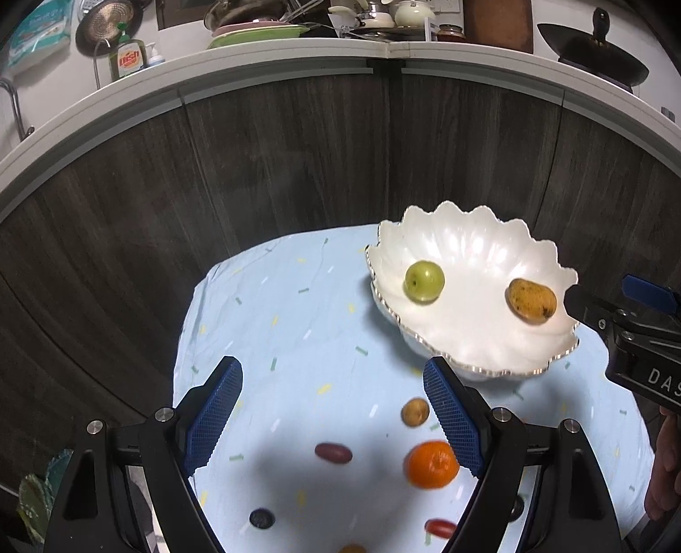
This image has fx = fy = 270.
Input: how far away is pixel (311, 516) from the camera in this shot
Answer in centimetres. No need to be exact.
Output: Its depth is about 16 cm.
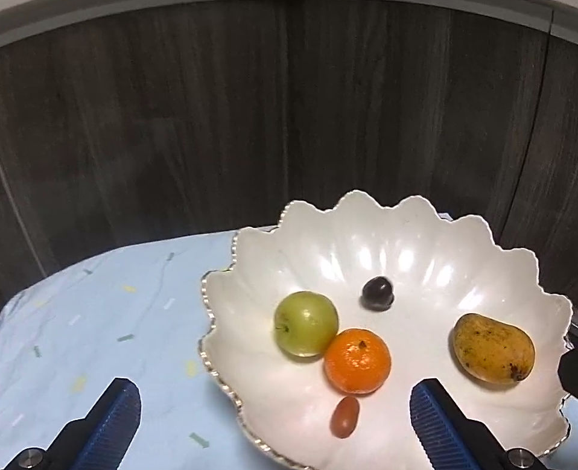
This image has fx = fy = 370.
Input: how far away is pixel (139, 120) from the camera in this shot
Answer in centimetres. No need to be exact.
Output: Its depth is about 43 cm.
